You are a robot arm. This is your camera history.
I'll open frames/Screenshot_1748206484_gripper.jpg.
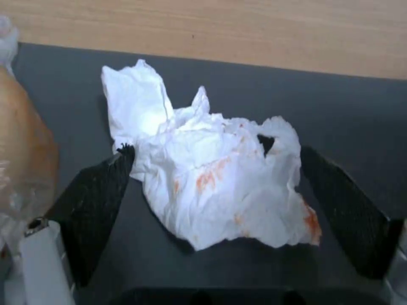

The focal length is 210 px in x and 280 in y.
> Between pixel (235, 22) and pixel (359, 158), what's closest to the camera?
That's pixel (359, 158).
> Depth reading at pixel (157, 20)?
Maybe 195 millimetres.
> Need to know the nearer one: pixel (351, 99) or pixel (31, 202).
That's pixel (31, 202).
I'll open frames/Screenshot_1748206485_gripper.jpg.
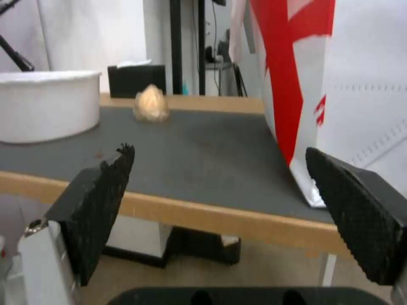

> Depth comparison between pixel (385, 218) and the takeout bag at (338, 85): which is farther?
The takeout bag at (338, 85) is farther.
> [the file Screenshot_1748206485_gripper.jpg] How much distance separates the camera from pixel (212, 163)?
Around 353 millimetres.
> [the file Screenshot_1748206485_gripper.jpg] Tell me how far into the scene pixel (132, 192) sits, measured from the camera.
It's 282 millimetres away.
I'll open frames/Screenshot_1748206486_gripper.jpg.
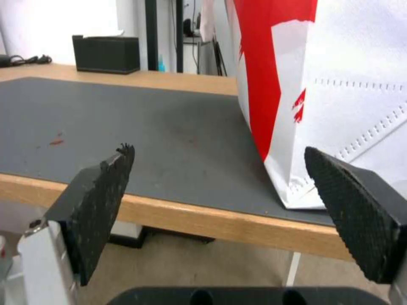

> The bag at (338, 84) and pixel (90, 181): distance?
Around 216 millimetres, point to point.
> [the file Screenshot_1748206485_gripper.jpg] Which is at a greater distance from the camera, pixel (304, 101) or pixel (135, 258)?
I'd go with pixel (135, 258).
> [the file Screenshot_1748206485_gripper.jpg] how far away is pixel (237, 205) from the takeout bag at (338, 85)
Around 150 millimetres.
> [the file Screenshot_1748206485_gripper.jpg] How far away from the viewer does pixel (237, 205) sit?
Its depth is about 263 millimetres.
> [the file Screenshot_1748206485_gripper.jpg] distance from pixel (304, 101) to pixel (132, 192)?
Best guess: 232 millimetres.
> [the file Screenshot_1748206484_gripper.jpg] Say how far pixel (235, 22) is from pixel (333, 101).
Roughly 114 millimetres in a straight line.
